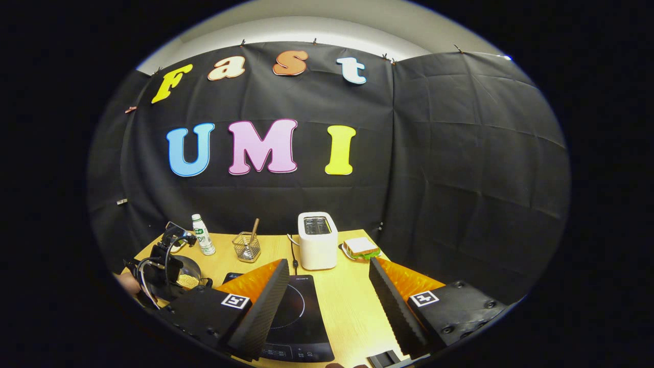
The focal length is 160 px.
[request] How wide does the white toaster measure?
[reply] Roughly 11.7 centimeters
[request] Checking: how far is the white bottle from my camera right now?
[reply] Roughly 49.6 centimeters
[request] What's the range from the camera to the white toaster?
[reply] Roughly 54.9 centimeters
